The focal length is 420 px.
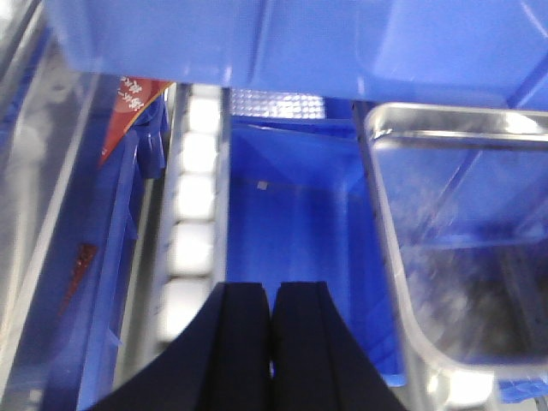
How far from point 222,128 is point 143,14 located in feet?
0.310

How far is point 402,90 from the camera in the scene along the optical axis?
0.291 m

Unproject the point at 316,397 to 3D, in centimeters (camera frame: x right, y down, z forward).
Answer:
(0.9, 3.7, 7.5)

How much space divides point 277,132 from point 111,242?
14.11 inches

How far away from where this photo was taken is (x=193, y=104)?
1.018 feet

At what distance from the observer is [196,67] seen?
266mm

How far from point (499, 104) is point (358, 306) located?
0.556 metres

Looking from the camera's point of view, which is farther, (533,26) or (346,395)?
(533,26)

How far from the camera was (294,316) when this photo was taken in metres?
0.100

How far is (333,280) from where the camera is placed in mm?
819

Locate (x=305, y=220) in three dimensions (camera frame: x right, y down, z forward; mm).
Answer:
(85, 71, 887)

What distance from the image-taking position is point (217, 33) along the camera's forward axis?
0.246 metres

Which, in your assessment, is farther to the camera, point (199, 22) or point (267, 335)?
point (199, 22)

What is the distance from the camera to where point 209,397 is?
0.248 feet

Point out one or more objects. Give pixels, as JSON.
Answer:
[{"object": "red label", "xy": [128, 108]}, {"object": "silver tray", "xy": [463, 248]}]

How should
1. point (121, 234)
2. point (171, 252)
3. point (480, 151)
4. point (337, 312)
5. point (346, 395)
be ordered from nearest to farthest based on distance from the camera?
point (346, 395) < point (337, 312) < point (171, 252) < point (480, 151) < point (121, 234)

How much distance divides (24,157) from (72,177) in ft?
0.088

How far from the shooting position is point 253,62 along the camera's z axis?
0.261 meters
